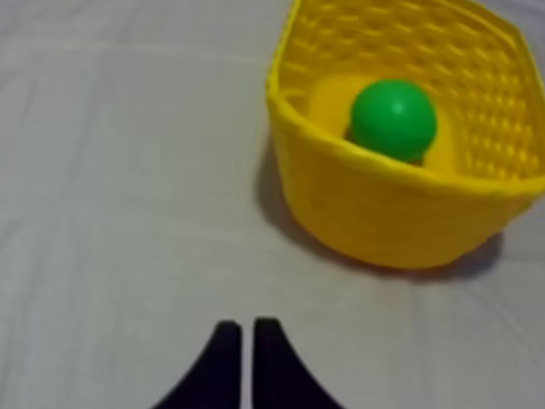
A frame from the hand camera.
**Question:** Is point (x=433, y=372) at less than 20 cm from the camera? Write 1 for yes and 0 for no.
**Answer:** 0

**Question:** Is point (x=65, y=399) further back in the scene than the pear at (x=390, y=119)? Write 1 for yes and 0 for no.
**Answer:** 0

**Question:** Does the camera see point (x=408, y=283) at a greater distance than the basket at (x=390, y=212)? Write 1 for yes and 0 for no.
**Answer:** 1

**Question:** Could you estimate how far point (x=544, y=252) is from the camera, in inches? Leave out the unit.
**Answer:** 13.9

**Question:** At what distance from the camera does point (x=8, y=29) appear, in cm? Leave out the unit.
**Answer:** 41.4

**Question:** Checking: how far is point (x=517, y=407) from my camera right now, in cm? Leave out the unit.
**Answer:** 27.4

